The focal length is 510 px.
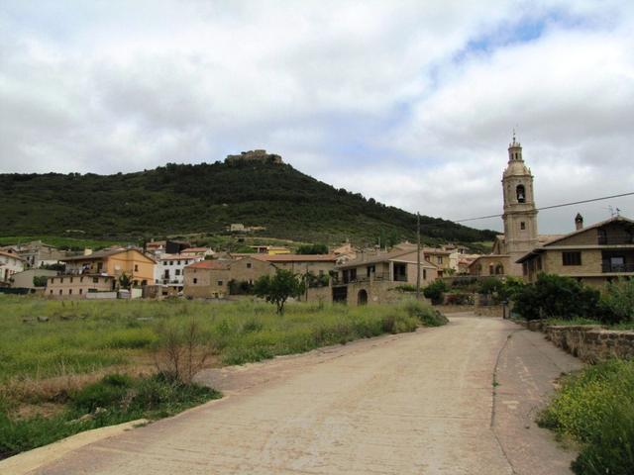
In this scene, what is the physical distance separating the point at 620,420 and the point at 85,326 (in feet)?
71.5

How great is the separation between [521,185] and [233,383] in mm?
66031

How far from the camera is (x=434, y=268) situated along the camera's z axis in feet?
202

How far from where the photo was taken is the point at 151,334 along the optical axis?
56.3 feet

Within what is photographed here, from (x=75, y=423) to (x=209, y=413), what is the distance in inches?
74.8

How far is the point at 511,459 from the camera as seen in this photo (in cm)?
533

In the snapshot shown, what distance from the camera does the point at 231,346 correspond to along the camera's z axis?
15.4 meters

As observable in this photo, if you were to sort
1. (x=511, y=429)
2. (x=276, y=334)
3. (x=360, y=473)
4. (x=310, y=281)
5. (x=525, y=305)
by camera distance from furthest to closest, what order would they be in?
(x=310, y=281) → (x=525, y=305) → (x=276, y=334) → (x=511, y=429) → (x=360, y=473)

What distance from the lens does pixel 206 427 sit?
22.4ft

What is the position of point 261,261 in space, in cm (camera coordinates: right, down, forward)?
(-708, 307, 6406)

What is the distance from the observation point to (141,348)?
15555 millimetres

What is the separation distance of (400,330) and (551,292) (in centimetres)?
694

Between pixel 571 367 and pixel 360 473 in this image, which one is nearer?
pixel 360 473

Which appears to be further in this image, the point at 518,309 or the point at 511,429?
the point at 518,309

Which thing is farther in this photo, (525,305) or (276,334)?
(525,305)

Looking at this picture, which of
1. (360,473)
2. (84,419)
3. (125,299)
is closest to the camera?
(360,473)

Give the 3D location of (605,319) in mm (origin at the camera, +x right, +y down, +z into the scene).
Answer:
(9858, 2790, 17281)

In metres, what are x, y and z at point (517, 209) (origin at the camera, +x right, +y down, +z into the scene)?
(26.73, -3.76, 67.44)

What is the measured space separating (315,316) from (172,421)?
18867 mm

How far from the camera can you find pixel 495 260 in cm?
6881

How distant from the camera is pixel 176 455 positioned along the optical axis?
5633 millimetres

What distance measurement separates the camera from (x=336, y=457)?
5.40 metres

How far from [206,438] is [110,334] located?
40.4 feet
